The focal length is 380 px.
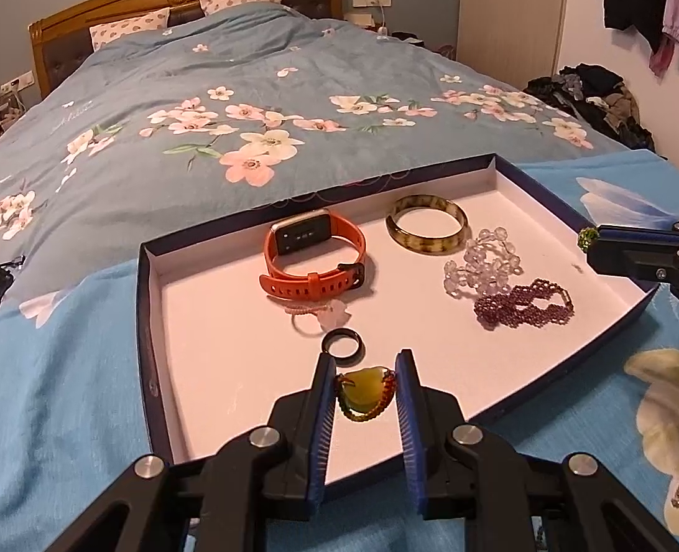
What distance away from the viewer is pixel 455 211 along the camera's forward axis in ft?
0.935

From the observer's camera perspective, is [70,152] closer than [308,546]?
No

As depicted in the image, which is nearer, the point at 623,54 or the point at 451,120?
the point at 451,120

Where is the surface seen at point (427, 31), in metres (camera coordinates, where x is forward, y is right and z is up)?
(2.117, 0.561, 1.619)

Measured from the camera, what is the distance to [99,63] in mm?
1274

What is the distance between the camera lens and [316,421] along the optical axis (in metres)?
0.090

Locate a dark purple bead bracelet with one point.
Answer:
[524,304]

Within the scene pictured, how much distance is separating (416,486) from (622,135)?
166.2 cm

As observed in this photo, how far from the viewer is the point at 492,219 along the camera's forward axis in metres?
0.287

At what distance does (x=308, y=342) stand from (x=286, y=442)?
0.426ft

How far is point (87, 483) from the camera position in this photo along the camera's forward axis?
143mm

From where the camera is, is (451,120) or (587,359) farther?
(451,120)

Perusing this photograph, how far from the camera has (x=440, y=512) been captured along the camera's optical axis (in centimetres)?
6.6

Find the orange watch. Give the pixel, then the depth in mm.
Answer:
[316,257], 259 mm

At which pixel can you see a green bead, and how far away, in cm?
(586, 238), 15.6 cm

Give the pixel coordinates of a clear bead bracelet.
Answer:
[484,269]

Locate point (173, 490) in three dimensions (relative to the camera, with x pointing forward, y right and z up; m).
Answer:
(0.068, -0.037, -0.046)

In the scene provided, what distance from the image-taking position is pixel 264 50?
1.300m

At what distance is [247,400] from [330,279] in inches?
3.28

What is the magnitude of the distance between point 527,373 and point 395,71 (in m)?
0.978

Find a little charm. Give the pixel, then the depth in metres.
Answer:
[319, 313], 0.219 metres

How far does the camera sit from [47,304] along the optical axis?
9.14 inches

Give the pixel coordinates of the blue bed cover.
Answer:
(17, 425)
